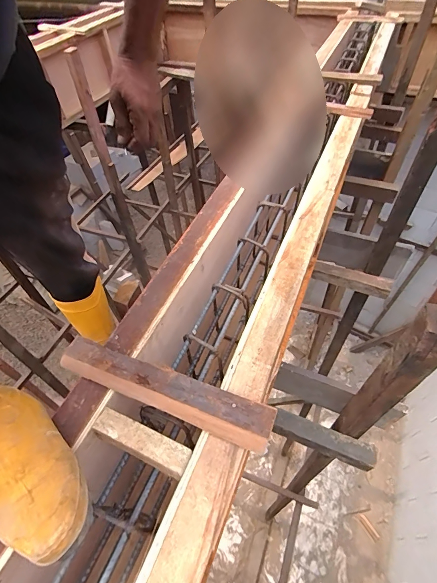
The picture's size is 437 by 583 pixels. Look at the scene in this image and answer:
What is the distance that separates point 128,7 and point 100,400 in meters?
0.553

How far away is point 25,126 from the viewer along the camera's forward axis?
1.463 feet

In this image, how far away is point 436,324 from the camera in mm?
477

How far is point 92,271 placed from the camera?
0.694 metres

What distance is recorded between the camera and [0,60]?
36.6cm

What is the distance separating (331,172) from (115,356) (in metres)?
0.730

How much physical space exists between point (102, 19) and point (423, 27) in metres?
1.820

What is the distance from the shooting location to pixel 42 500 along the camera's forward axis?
376mm

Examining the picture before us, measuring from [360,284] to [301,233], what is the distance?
50.1cm

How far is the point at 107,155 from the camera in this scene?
200.2cm

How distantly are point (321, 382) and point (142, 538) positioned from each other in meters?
0.512

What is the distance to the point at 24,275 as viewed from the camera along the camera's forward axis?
8.355 feet

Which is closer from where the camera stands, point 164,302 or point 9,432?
point 9,432

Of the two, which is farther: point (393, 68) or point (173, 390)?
point (393, 68)

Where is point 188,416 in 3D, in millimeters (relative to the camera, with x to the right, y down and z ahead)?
(-44, 186, 475)

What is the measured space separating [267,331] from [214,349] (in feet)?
0.352

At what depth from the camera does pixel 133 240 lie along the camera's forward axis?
258.5cm

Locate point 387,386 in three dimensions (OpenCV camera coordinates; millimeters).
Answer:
(307, 173, 584)

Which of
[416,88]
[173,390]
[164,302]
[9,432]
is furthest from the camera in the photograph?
[416,88]

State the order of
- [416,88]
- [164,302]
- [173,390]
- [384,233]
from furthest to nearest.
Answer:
[416,88] → [384,233] → [164,302] → [173,390]

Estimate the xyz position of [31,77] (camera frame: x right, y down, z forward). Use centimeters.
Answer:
(-25.9, -29.6, 44.3)

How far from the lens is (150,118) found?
18.78 inches

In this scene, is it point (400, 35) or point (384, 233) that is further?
point (400, 35)
